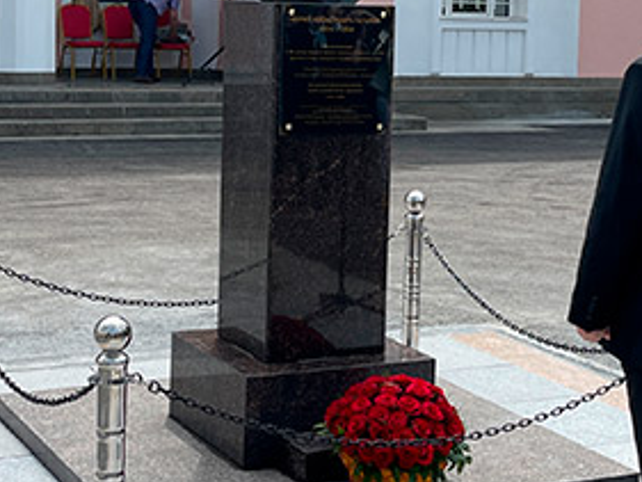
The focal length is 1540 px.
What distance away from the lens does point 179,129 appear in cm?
1690

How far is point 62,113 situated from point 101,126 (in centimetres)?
45

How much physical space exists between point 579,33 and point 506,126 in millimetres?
2472

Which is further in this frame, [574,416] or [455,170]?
[455,170]

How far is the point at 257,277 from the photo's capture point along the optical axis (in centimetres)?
539

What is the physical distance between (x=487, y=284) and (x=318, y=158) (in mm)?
3821

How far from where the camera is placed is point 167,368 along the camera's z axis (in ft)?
22.4

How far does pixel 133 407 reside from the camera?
238 inches

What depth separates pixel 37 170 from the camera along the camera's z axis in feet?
44.0

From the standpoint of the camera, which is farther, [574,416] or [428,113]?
[428,113]

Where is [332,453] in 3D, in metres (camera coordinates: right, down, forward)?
(0.04, 0.70, 5.20)

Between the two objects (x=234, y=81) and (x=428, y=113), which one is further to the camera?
(x=428, y=113)

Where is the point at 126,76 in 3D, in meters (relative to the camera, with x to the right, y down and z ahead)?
(-2.46, -2.09, 19.52)

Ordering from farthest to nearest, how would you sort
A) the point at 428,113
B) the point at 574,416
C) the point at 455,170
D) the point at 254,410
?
the point at 428,113 > the point at 455,170 > the point at 574,416 > the point at 254,410

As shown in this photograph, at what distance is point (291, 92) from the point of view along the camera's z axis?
17.1 feet

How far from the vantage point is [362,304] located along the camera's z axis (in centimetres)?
548

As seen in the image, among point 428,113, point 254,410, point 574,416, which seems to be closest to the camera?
point 254,410

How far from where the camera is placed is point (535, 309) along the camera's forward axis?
8283mm

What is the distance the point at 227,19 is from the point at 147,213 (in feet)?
18.6

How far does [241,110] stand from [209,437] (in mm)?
1164

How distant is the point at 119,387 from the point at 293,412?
1263 mm

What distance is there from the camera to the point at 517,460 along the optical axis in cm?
544

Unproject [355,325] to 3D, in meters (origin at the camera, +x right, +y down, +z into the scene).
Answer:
(0.12, 0.30, 5.48)
